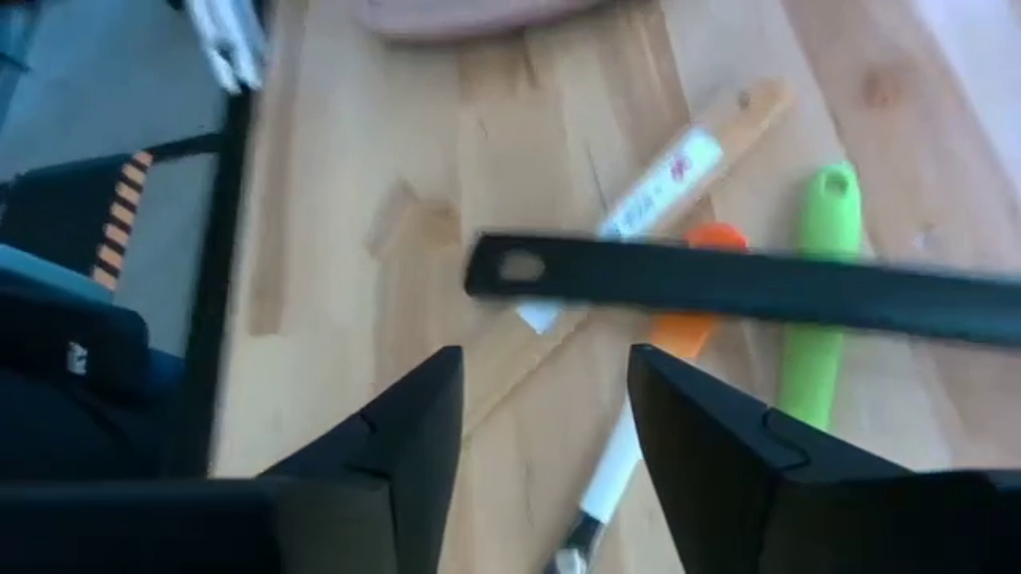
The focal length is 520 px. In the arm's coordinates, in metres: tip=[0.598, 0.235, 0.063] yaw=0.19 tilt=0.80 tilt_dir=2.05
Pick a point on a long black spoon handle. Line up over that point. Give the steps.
Long black spoon handle: pixel (750, 287)
Going straight down, the gripper lands at: (598, 416)
Error right in the picture ≈ 0.046 m
Error up in the picture ≈ 0.030 m
Picture right, in the arm's axes = (cos(yaw), sin(yaw)) = (cos(0.19), sin(0.19)) = (0.982, 0.189)
Picture up, in the arm's axes = (-sin(yaw), cos(yaw)) = (-0.189, 0.982)
Move = error right * picture right + error up * picture up = 0.046 * (0.982, 0.189) + 0.030 * (-0.189, 0.982) = (0.040, 0.038) m
Target = tip + move = (0.598, 0.235) + (0.040, 0.038) = (0.638, 0.273) m
Distance to move = sqrt(0.040^2 + 0.038^2) = 0.055 m
Lined up before moving (within 0.02 m)? 0.055 >= 0.02, so no
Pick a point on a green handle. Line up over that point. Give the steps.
Green handle: pixel (809, 370)
Going straight down, the gripper lands at: (598, 416)
Error right in the picture ≈ 0.062 m
Error up in the picture ≈ 0.010 m
Picture right, in the arm's axes = (cos(yaw), sin(yaw)) = (cos(0.19), sin(0.19)) = (0.982, 0.189)
Picture up, in the arm's axes = (-sin(yaw), cos(yaw)) = (-0.189, 0.982)
Move = error right * picture right + error up * picture up = 0.062 * (0.982, 0.189) + 0.010 * (-0.189, 0.982) = (0.059, 0.022) m
Target = tip + move = (0.598, 0.235) + (0.059, 0.022) = (0.657, 0.257) m
Distance to move = sqrt(0.059^2 + 0.022^2) = 0.063 m
Lined up before moving (within 0.02 m)? 0.063 >= 0.02, so no
